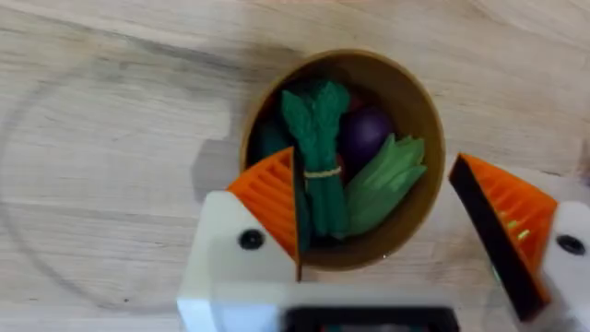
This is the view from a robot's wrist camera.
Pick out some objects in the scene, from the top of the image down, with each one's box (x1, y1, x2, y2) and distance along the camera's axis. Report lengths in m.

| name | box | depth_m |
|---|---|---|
| brown bowl | [240, 50, 445, 270] | 0.237 |
| light green toy corn | [345, 135, 427, 236] | 0.235 |

